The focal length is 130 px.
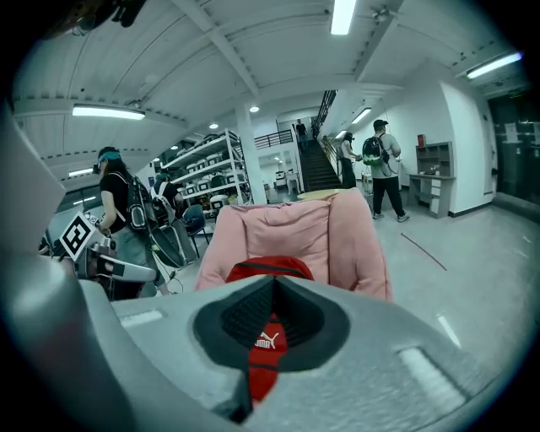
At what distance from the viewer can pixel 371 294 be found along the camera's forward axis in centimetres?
25.3

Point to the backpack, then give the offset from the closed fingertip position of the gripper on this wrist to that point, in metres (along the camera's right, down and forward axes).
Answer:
[268,269], offset (-0.004, 0.111, 0.255)

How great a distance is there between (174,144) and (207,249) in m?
4.156

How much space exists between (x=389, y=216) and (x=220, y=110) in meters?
4.199

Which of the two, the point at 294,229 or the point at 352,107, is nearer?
the point at 294,229

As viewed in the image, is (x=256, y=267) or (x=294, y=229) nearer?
(x=256, y=267)

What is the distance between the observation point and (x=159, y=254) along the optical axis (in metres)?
0.802

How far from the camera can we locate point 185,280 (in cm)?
138.9

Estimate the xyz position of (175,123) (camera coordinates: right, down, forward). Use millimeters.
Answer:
(-2282, -2145, 2218)

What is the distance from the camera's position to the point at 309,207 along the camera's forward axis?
1.614 ft

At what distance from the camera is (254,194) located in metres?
2.672

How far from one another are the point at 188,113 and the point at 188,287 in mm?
3485

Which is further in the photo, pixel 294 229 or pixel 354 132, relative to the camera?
pixel 354 132

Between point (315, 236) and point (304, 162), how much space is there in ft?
15.001

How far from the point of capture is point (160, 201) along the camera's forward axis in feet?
4.238

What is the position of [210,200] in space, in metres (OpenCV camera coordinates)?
(-1.178, -0.263, 2.286)

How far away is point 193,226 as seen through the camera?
196.5 centimetres

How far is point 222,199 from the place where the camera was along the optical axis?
2.259 metres
